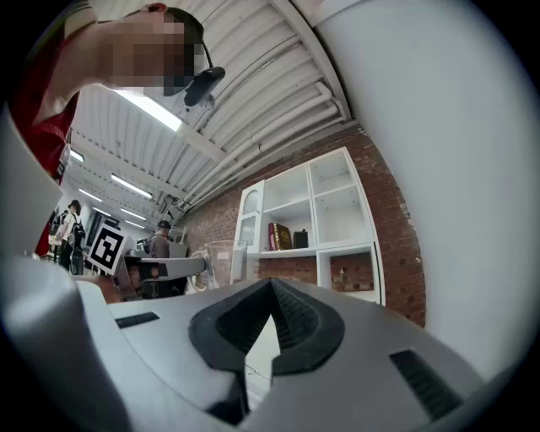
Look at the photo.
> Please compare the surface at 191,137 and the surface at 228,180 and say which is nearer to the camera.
surface at 191,137
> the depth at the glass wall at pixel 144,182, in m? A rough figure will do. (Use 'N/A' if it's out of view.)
N/A
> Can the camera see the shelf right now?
yes
